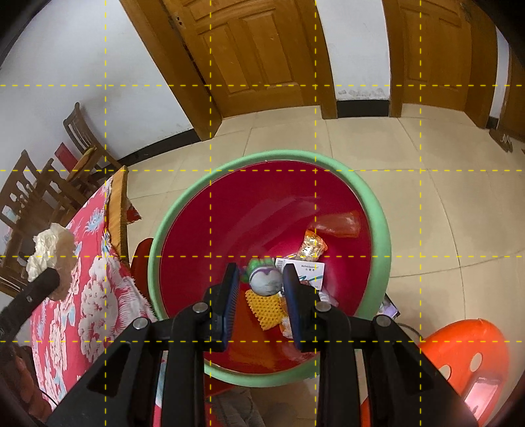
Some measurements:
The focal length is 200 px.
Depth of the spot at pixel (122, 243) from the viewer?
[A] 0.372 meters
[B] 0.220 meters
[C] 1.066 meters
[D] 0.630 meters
[B] 0.220 meters

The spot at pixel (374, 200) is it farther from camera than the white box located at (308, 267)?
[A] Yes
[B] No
[B] No

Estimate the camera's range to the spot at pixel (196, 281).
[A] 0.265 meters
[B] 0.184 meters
[A] 0.265 meters

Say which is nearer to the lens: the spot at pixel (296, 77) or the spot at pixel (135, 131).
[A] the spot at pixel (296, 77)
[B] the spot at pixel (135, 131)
[A] the spot at pixel (296, 77)

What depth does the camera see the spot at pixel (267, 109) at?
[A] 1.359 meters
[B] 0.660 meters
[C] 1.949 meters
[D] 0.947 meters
[A] 1.359 meters

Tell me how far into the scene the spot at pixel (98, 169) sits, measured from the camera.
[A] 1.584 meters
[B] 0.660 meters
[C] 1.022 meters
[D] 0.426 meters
[A] 1.584 meters

